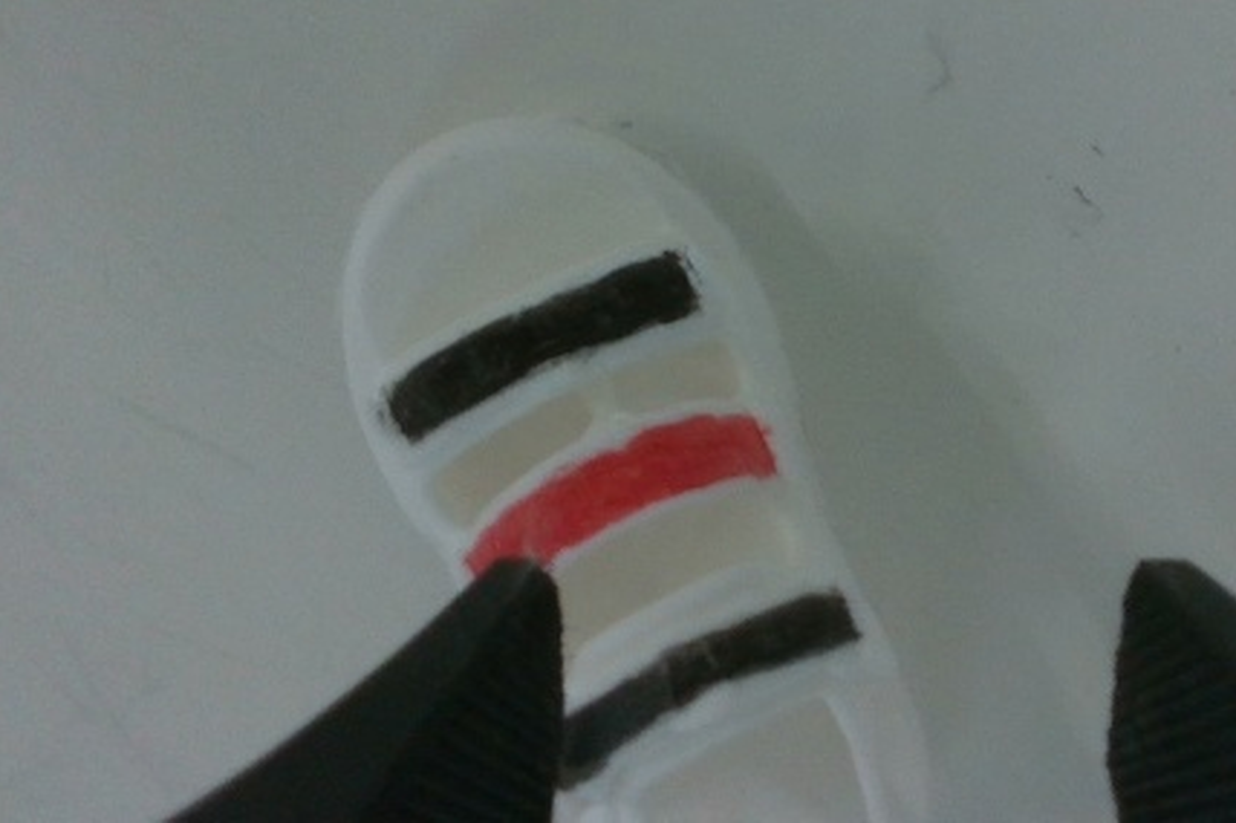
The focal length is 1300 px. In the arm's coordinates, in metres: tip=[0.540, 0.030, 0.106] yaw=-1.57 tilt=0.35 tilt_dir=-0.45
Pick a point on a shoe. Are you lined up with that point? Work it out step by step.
Shoe: pixel (610, 477)
Going straight down, the gripper lands at: (750, 505)
Offset right in the image: about -0.020 m
Offset up in the image: about 0.006 m
Image right, in the arm's axes = (cos(yaw), sin(yaw)) = (cos(-1.57), sin(-1.57)) = (0.001, -1.000)
Image up, in the arm's axes = (-sin(yaw), cos(yaw)) = (1.000, 0.001)
Move = offset right * image right + offset up * image up = -0.020 * (0.001, -1.000) + 0.006 * (1.000, 0.001) = (0.006, 0.020) m
Goal = tip + move = (0.540, 0.030) + (0.006, 0.020) = (0.546, 0.050) m
Distance to move = sqrt(0.006^2 + 0.020^2) = 0.021 m
Lined up (within 0.02 m)? 0.021 >= 0.02, so no
